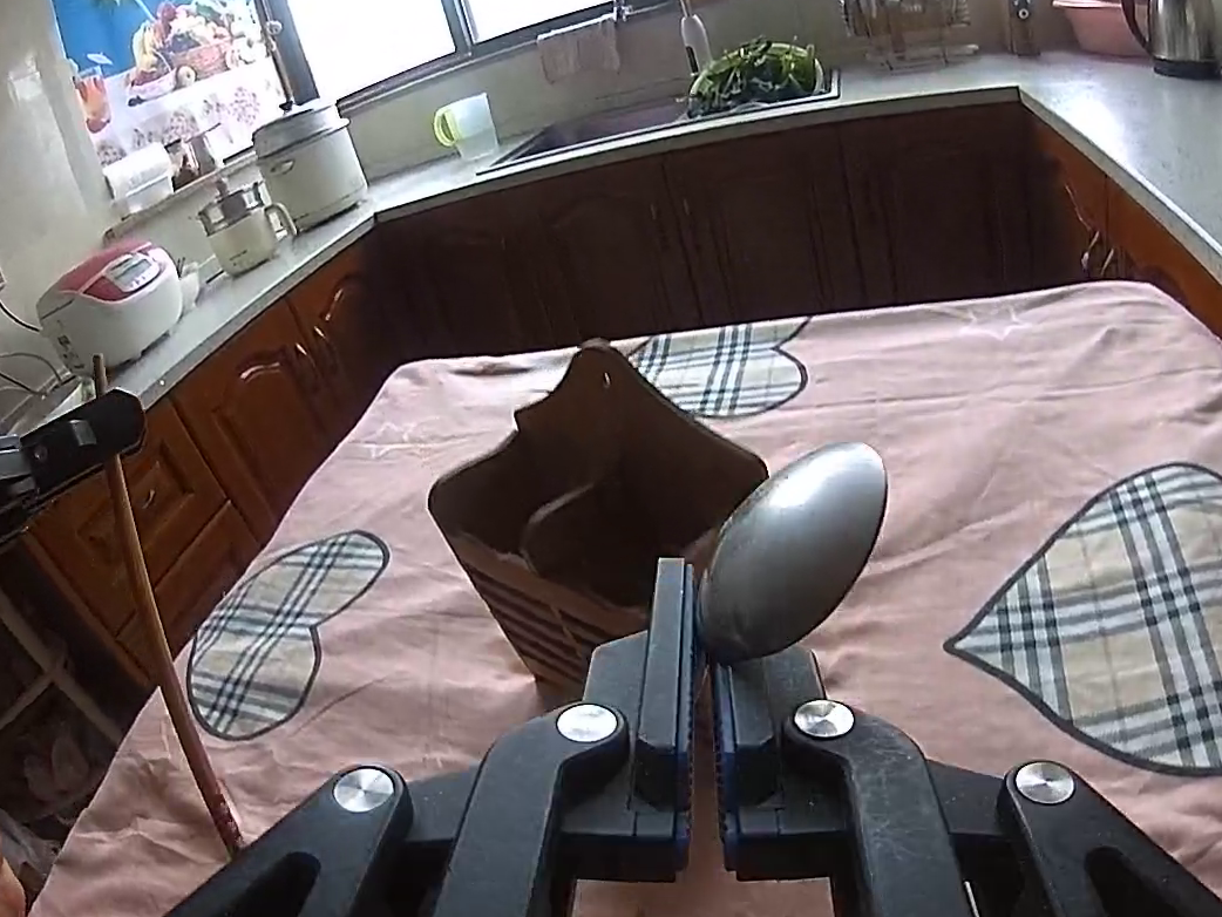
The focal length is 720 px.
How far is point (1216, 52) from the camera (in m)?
1.01
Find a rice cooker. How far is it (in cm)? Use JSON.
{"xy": [307, 157], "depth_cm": 156.0}
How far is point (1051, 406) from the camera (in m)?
0.47
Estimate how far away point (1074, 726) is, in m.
0.27
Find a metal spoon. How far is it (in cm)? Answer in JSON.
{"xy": [795, 543], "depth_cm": 9.8}
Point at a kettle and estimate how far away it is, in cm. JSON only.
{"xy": [1180, 14], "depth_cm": 99.8}
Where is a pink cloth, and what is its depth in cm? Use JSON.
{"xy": [1095, 385], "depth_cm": 47.2}
